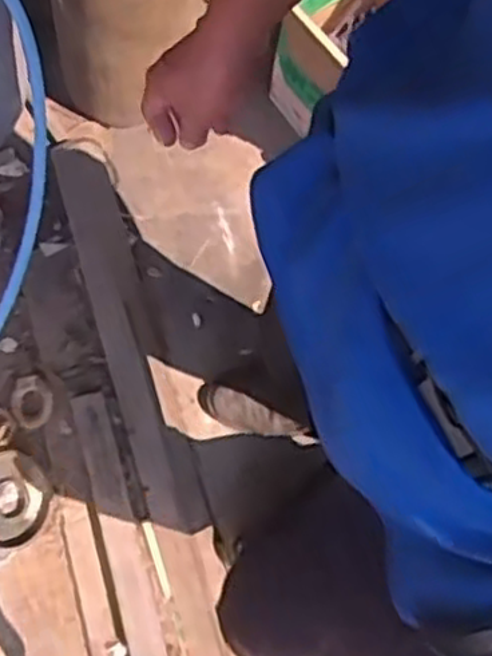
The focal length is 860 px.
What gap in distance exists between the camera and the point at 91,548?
4.175 ft

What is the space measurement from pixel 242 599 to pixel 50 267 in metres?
0.70

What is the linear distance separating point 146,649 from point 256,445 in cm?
31.3

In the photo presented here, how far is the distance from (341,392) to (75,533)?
32.28 inches

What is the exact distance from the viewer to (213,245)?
54.64 inches

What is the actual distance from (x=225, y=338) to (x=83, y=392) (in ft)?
0.77

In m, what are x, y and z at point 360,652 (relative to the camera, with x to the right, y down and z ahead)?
(0.073, 0.216, 0.662)

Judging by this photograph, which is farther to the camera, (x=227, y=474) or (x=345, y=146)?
(x=227, y=474)

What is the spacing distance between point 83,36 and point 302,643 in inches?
30.81

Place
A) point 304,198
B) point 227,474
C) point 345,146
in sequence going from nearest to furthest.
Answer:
1. point 345,146
2. point 304,198
3. point 227,474

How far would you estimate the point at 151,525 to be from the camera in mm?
1289

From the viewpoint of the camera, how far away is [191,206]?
1363mm

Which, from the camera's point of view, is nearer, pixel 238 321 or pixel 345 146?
pixel 345 146

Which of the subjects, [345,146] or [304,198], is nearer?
[345,146]

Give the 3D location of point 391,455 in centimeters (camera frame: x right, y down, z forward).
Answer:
(7.9, 6.8, 52.8)

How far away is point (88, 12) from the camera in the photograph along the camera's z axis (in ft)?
3.44

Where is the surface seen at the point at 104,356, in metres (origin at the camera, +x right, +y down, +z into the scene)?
(-0.217, 0.041, 1.322)

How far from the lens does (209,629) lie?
4.298ft

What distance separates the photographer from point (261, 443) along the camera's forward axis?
1.34m

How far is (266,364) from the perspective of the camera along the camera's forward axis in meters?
1.37

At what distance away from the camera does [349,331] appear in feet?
1.72

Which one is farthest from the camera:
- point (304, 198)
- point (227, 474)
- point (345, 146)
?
point (227, 474)

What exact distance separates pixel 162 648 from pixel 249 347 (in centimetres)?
43.3
